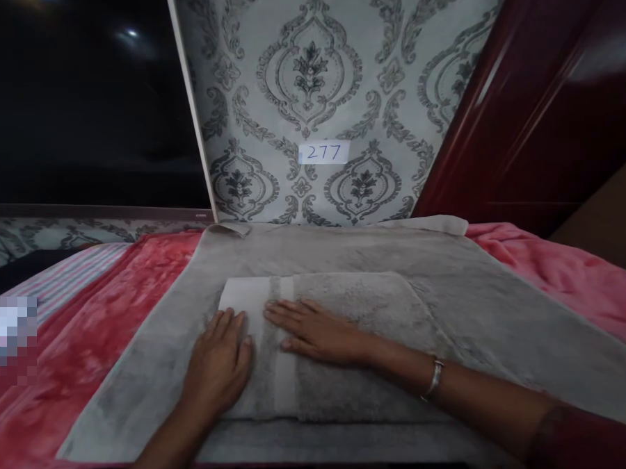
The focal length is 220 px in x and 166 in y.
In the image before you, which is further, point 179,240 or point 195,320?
point 179,240

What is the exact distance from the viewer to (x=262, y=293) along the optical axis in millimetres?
432

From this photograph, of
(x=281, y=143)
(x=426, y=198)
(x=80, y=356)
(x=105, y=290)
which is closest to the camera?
(x=80, y=356)

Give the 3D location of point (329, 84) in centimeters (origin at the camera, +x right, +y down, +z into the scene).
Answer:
(3.3, -42.7, 48.7)

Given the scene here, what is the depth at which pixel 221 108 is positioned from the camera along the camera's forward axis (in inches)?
18.88

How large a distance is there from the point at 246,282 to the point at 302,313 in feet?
0.480

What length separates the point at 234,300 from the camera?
1.332 feet

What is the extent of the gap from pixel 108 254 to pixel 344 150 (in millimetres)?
750

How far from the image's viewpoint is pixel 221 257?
560 millimetres

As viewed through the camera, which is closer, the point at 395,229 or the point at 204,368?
the point at 204,368

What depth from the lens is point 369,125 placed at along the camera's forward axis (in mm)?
561

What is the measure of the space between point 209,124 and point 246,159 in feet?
0.419

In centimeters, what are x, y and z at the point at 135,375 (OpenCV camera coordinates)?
(-24.7, 25.7, 28.5)

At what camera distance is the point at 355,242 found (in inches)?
26.20

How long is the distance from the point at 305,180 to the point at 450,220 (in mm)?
456

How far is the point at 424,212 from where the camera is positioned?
741mm

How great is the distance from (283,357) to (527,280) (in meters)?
0.631

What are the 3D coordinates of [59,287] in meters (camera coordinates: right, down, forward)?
(-0.574, 0.156, 0.440)

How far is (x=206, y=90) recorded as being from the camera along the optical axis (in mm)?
452

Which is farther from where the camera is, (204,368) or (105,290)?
(105,290)

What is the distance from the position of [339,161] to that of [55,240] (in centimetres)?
96.2

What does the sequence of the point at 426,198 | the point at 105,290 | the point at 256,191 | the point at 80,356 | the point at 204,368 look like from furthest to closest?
the point at 426,198 > the point at 256,191 > the point at 105,290 > the point at 80,356 > the point at 204,368

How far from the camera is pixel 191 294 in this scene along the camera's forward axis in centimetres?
43.2
